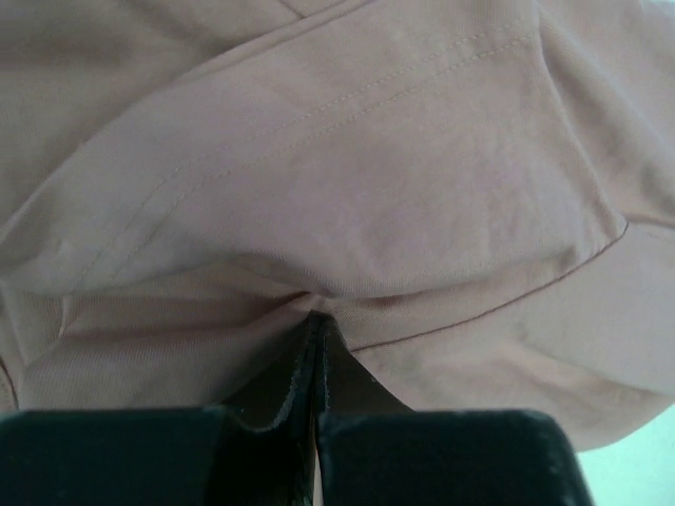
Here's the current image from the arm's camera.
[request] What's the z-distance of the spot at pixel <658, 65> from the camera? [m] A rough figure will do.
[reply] 0.16 m
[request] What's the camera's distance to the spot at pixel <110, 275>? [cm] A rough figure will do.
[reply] 11 cm
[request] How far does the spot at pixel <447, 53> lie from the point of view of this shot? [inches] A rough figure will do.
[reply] 5 in
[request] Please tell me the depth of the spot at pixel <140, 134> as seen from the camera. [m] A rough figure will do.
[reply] 0.11 m
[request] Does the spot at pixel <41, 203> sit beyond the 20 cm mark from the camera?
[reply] no
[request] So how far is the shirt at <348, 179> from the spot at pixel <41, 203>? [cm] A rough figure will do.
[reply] 8 cm
